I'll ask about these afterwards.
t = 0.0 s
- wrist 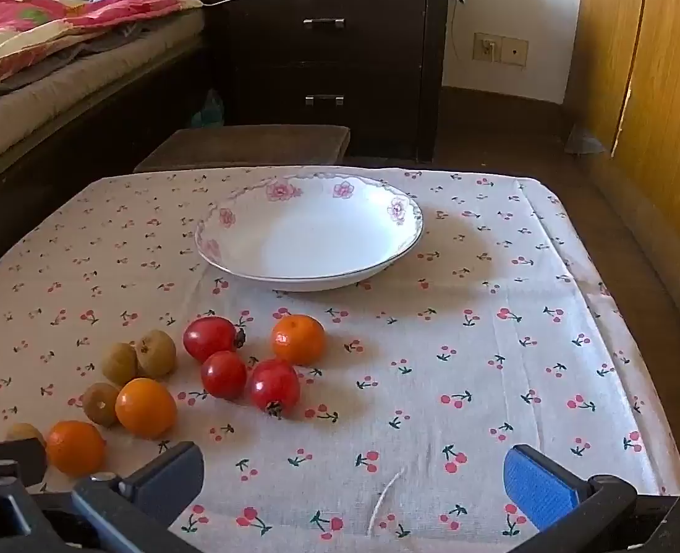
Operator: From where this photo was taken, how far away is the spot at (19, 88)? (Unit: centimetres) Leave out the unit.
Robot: 46.4
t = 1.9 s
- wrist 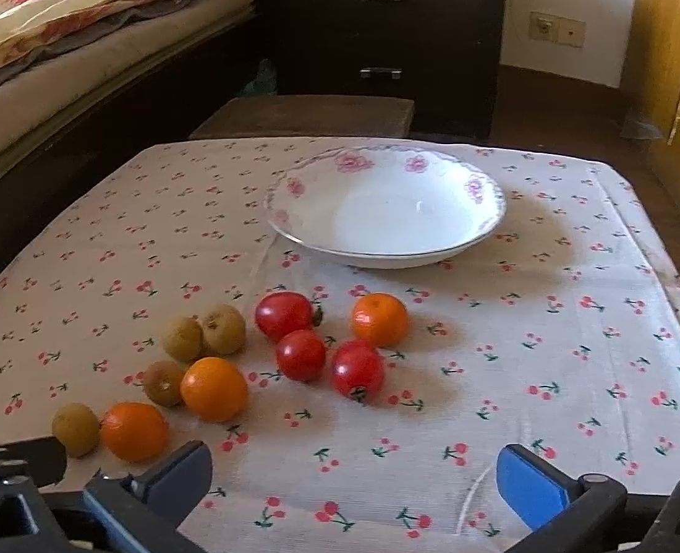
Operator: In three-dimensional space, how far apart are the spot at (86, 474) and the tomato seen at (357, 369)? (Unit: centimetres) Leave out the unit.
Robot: 16.0
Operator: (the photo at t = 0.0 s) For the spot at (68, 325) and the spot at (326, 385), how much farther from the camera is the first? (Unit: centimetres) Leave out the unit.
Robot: 4.6
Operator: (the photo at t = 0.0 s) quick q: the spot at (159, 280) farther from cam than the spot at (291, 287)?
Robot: yes
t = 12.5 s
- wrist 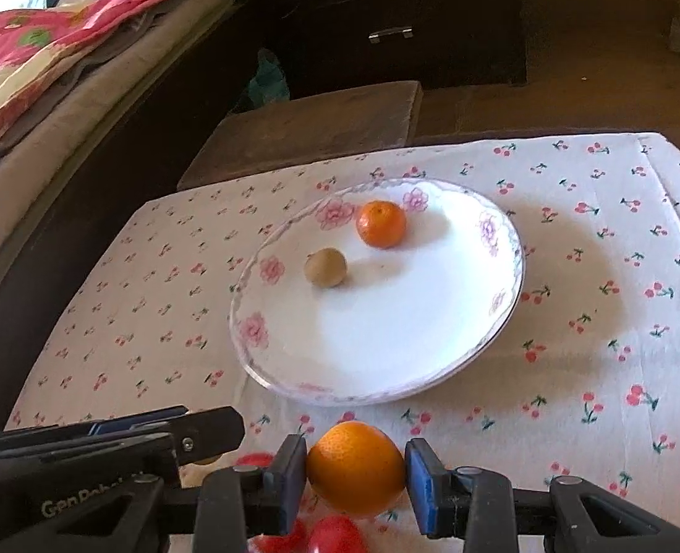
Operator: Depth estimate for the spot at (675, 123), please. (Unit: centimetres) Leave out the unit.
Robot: 71.7
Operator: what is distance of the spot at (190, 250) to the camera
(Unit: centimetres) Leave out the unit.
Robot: 42.8
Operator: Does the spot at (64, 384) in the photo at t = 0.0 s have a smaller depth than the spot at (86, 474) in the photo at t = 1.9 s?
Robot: no
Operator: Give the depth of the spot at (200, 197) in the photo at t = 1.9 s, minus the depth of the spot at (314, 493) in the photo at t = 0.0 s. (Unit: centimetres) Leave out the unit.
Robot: 22.2
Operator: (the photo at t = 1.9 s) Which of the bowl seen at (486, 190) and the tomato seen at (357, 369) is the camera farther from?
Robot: bowl
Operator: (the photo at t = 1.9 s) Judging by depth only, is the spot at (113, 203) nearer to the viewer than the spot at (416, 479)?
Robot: no
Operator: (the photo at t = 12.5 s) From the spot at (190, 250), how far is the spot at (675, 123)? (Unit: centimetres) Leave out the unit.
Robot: 91.6
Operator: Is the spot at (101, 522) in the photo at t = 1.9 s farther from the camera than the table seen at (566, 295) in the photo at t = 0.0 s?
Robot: no
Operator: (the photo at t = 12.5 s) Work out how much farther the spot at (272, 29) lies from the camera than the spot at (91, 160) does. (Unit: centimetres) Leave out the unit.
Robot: 40.2
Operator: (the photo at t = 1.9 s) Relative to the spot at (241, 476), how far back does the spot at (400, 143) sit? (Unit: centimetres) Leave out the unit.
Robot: 29.0
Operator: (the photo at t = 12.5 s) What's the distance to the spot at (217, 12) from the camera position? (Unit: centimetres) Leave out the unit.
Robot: 81.4
